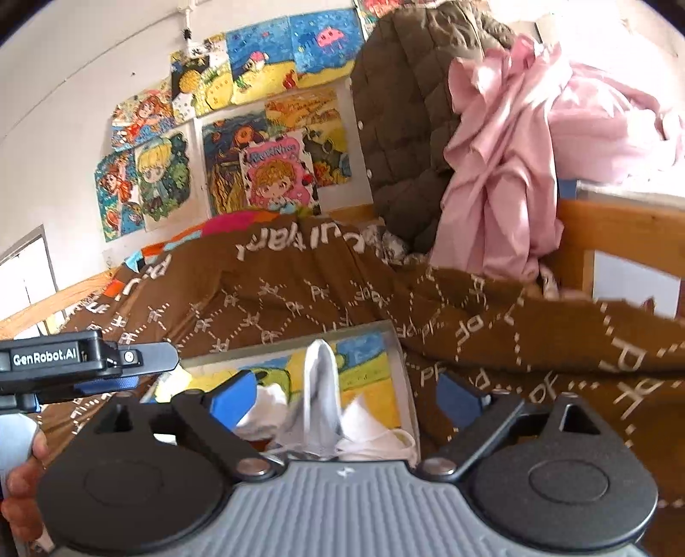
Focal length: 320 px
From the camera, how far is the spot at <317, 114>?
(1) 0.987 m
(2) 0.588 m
1
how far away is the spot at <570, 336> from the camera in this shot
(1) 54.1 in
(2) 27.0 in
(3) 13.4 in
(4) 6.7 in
4
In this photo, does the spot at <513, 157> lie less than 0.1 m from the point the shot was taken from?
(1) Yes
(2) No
2
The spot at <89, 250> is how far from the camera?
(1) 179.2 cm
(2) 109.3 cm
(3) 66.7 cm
2
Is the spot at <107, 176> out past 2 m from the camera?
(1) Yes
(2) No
2
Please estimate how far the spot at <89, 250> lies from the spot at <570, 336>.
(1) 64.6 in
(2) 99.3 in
1
